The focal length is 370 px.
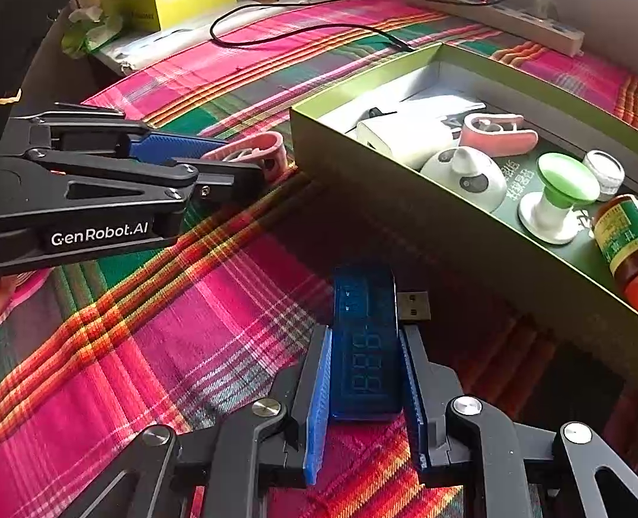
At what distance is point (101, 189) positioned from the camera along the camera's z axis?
0.099m

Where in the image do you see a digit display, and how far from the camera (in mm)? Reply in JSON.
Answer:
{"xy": [367, 334], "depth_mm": 116}

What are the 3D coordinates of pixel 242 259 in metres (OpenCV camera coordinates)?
(-0.034, 0.001, 0.158)

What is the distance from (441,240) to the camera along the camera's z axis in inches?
5.53

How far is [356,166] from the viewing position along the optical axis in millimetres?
151

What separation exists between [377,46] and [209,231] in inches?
9.76

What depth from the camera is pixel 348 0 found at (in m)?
0.425

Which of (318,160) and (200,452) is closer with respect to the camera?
(200,452)

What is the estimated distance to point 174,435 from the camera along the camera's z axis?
71 millimetres

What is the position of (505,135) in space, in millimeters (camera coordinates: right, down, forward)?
(101, -68, 173)

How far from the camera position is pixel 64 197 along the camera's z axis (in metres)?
0.084

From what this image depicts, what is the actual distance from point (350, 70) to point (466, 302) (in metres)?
0.217

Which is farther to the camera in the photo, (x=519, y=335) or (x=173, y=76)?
(x=173, y=76)

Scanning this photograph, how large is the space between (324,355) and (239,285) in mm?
61

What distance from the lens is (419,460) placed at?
6.8 centimetres

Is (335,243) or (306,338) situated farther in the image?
(335,243)

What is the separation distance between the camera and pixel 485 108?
20.8 cm

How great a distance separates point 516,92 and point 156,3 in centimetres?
46.5
